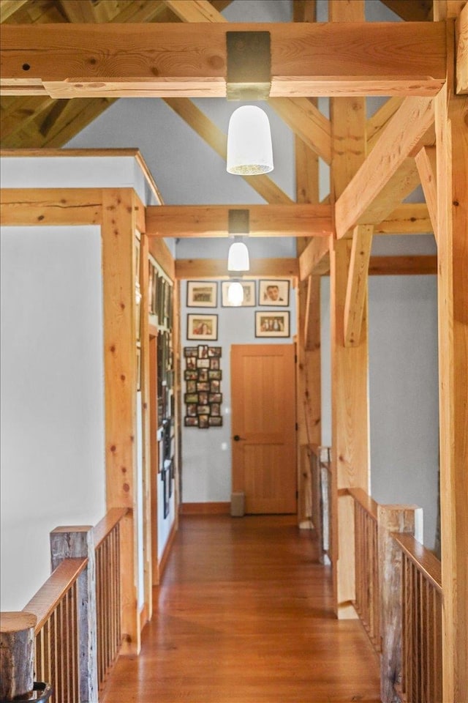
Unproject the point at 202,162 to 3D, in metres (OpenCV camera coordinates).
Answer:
(-0.35, -2.14, 8.21)

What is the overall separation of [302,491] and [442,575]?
17.7ft

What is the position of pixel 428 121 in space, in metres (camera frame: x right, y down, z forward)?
(0.69, -0.81, 2.56)

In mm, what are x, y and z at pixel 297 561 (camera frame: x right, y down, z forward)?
(566, 1875, 6465)

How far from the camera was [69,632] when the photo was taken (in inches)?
108

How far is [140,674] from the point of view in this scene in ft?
13.2

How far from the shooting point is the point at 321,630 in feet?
15.3

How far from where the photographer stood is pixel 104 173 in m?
4.28

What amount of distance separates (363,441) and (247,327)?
4.16m

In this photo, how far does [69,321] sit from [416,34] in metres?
2.62

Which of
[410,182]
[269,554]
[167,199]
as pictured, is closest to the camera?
[410,182]

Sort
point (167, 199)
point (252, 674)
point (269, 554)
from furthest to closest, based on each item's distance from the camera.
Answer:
1. point (167, 199)
2. point (269, 554)
3. point (252, 674)

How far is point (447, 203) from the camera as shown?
2346 mm

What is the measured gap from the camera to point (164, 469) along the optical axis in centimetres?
658

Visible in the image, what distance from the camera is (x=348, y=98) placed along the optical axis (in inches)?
196

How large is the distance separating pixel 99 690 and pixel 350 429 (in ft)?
7.63

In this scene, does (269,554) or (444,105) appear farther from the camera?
(269,554)

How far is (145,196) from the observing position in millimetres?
5062

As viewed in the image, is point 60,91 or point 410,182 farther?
point 410,182

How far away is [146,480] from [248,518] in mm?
3723

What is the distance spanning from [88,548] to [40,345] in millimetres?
1660

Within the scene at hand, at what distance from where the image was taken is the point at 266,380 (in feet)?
29.1

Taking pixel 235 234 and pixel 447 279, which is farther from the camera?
pixel 235 234
